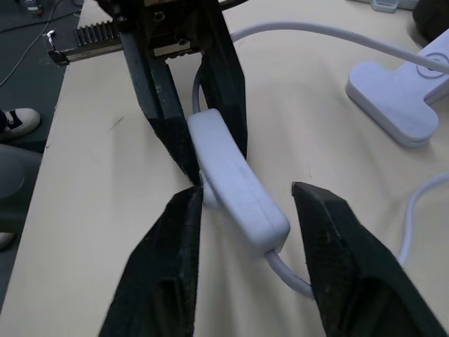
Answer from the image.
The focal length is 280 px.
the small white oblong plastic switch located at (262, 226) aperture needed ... 0.015 metres
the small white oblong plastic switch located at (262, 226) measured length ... 0.057 metres
